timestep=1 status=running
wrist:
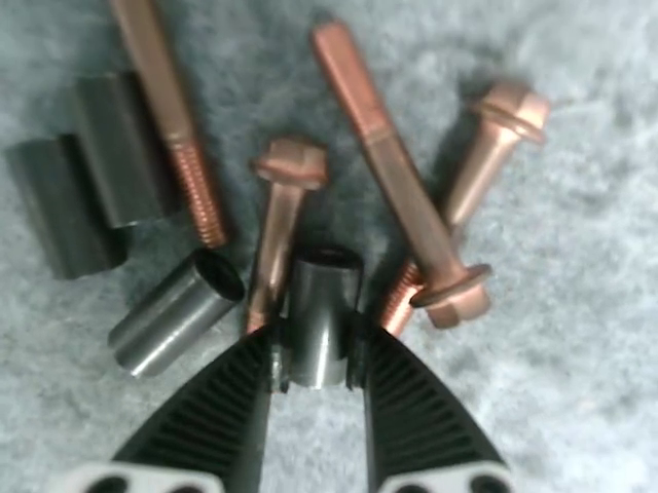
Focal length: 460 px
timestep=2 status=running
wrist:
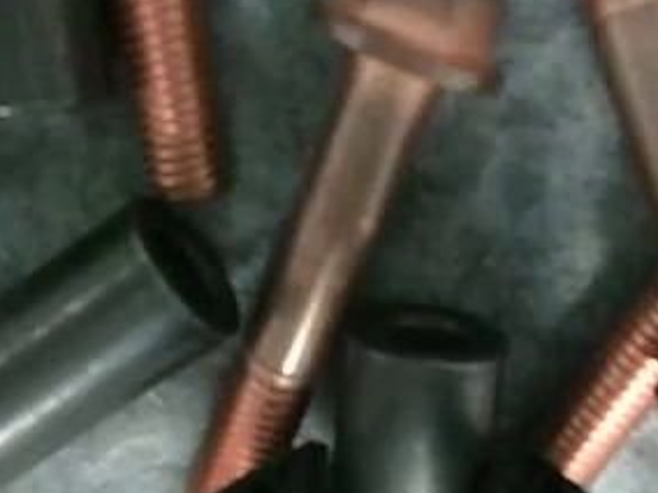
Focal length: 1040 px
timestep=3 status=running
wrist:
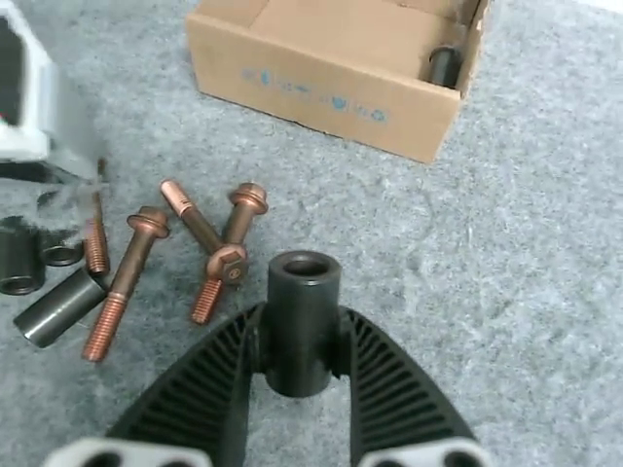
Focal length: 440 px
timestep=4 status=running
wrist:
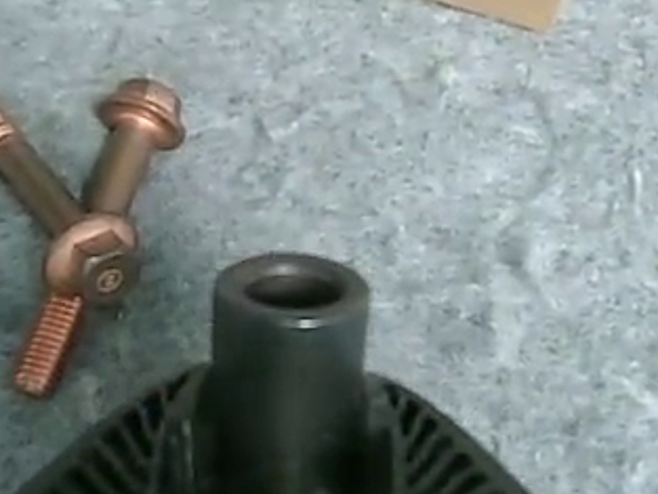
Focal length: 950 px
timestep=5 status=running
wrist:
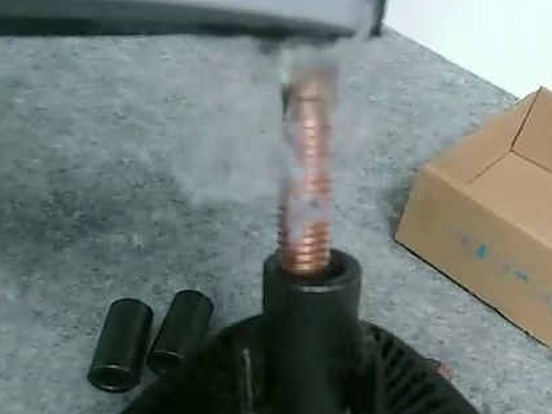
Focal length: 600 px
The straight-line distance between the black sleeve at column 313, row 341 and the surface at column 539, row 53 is four hundred thirty millimetres.
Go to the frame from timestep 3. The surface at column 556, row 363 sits two hundred one millimetres from the camera.
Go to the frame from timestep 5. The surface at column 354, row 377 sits one hundred twenty-one millimetres from the camera.
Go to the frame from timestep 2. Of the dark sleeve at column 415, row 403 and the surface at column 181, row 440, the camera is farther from the surface at column 181, row 440.
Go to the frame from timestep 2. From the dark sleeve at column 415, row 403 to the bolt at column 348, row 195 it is twenty-two millimetres.
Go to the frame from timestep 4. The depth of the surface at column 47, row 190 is two hundred three millimetres.
